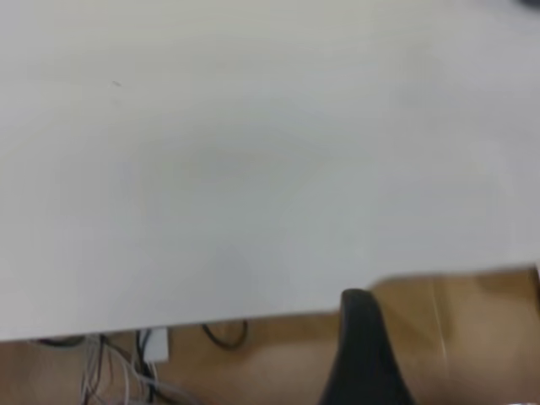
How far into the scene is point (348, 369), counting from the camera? 92 mm
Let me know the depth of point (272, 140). 503 mm
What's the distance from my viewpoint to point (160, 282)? 459 mm
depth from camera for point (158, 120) 503 mm
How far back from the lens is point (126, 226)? 472 mm
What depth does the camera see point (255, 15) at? 541 mm
